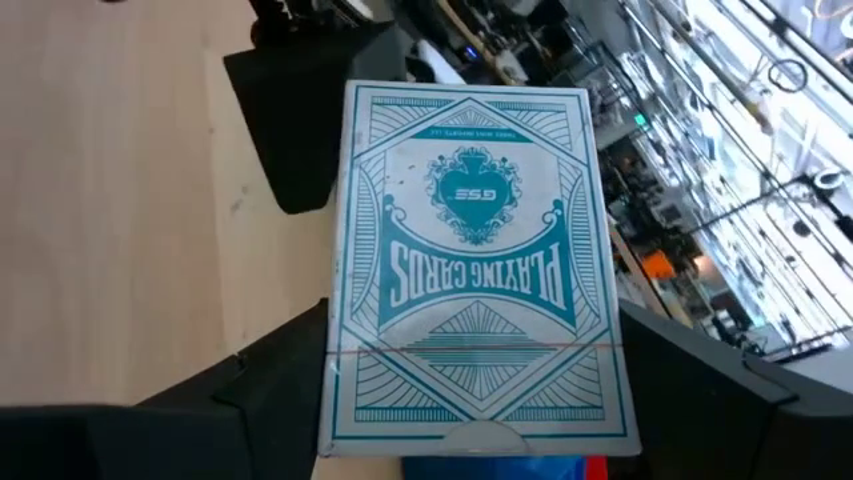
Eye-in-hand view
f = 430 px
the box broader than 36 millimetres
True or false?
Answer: True
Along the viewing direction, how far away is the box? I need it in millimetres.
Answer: 91 millimetres
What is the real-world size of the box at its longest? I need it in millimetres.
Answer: 90 millimetres
